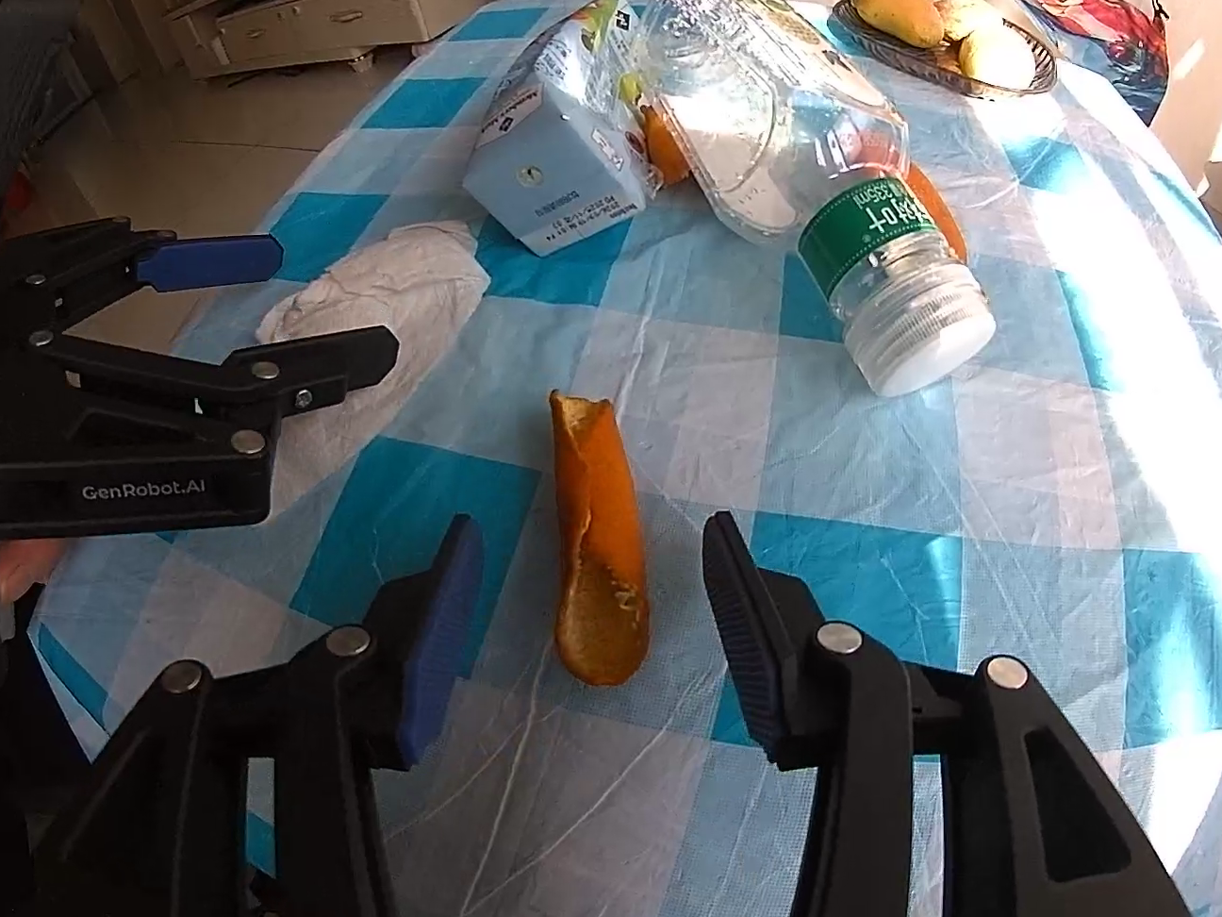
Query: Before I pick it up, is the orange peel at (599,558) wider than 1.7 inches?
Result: No
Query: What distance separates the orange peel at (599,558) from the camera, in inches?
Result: 5 inches
